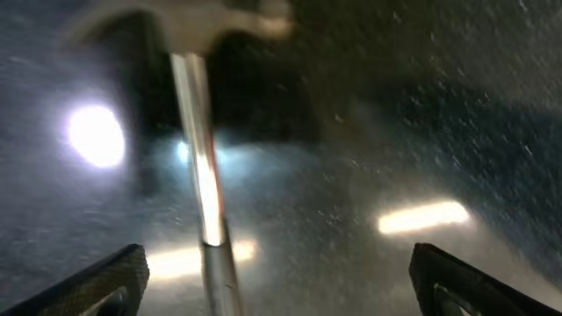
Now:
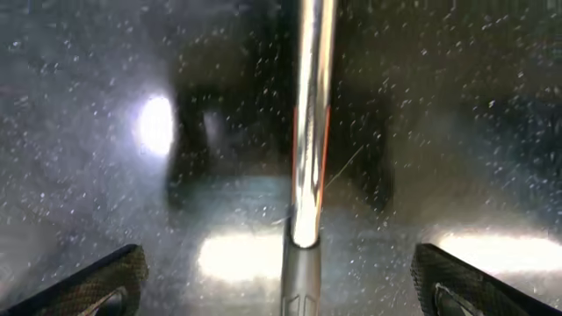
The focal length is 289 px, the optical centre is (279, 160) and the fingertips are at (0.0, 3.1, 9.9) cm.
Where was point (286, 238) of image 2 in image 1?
[200, 241]
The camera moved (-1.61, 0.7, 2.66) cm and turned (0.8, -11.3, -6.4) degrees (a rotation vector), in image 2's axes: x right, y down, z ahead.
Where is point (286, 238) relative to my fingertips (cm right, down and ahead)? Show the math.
Same point in image 1: (200, 241)
Lens distortion: small
Without the rotation = (200, 241) rotated by (-0.8, 11.3, 6.4) degrees = (250, 236)
Disparity in x = 250 - 286 = -36 px
Pixels from centre = 250 - 279 = -29 px
Depth = (focal length · move right - pixels from centre · move ahead) / disparity = (289 · (-1.61) - (-29) · 2.66) / (-36) = (-465.29 - (-77.14)) / (-36) = -388.15 / (-36) = 10.8 cm
Right of the camera = (x - centre x) · depth / focal length = (286 - 279) · 10.8 / 289 = 0.3 cm
Down from the camera = (y - centre y) · depth / focal length = (238 - 160) · 10.8 / 289 = 2.9 cm
Offset = (right, down, depth) - fingertips = (0.3, 2.9, 10.8) - (0.0, 3.1, 9.9) = (0.3, -0.2, 0.9) cm
Would the fingertips close on that exact spot? maybe
